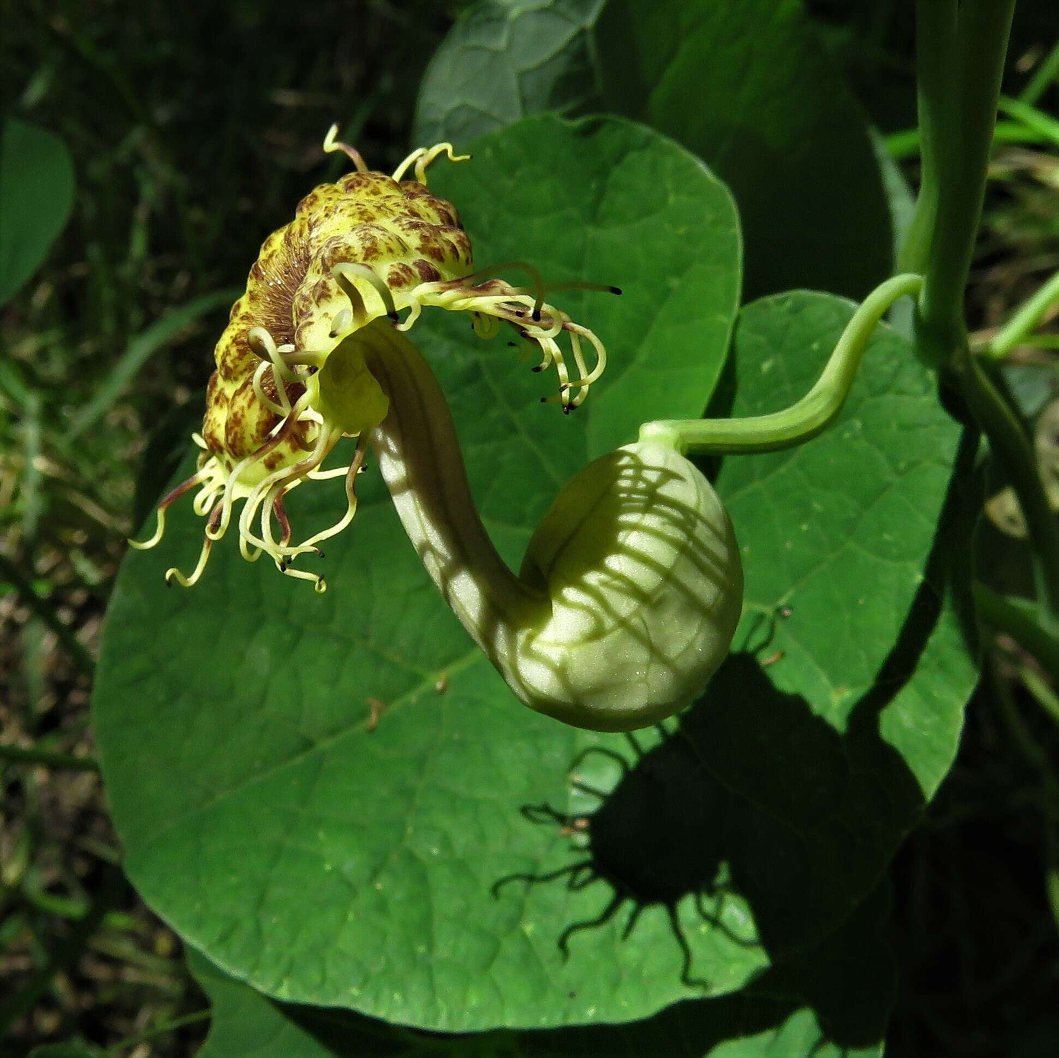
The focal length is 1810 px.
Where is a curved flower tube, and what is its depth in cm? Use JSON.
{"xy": [582, 562], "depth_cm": 12.8}
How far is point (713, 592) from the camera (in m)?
0.127
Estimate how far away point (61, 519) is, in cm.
22.6
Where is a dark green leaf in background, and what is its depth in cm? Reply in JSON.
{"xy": [457, 759], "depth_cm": 16.5}
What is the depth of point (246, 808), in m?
0.165
